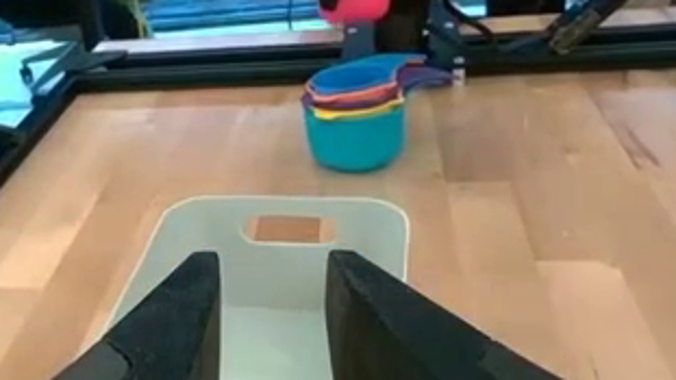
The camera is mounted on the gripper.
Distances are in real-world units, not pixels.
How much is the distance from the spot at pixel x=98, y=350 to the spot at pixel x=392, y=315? 3.4cm.
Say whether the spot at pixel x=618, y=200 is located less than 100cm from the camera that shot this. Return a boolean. True
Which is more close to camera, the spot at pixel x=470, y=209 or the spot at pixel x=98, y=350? The spot at pixel x=98, y=350.
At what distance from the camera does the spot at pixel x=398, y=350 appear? 7.7cm.
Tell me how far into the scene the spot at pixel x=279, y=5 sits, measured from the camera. 340.4cm.
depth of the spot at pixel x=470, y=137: 64.5cm.
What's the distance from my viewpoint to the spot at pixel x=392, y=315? 8.5cm.
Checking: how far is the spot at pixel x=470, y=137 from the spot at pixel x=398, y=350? 58.1cm.
